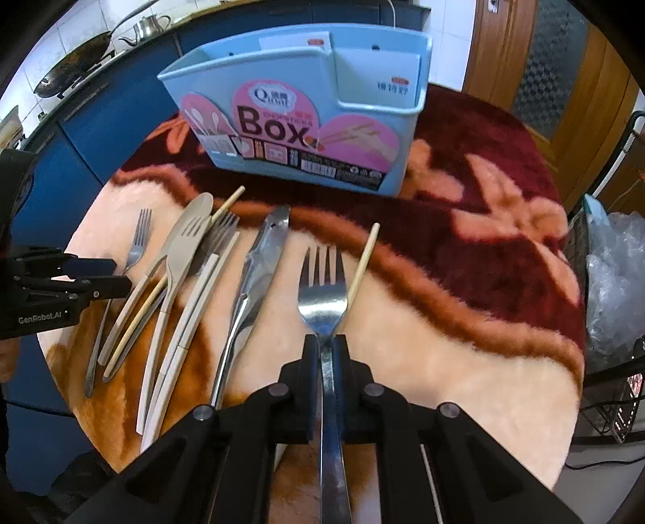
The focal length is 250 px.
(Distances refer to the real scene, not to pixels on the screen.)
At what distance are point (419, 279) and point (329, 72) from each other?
130 millimetres

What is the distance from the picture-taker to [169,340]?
0.138m

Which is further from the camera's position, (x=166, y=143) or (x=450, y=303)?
(x=166, y=143)

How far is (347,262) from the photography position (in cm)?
15.1

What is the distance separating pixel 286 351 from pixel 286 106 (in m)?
0.146

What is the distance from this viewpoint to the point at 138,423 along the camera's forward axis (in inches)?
4.18

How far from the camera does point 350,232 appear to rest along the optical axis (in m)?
0.161

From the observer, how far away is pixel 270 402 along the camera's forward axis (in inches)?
2.72

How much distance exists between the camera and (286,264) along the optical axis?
0.154 metres

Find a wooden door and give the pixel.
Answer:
[536,60]

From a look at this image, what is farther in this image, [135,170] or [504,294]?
[135,170]

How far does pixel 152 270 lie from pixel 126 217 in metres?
0.109

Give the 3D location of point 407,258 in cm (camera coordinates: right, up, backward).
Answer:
(5.3, 1.3, -14.9)

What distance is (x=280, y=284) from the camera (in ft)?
0.487

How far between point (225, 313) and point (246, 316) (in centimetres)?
1.8

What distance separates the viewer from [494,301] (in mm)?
132

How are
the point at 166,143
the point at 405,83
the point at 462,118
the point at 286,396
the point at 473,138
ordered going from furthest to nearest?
the point at 166,143, the point at 462,118, the point at 473,138, the point at 405,83, the point at 286,396

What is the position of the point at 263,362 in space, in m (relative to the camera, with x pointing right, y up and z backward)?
(-0.034, -0.046, -0.129)
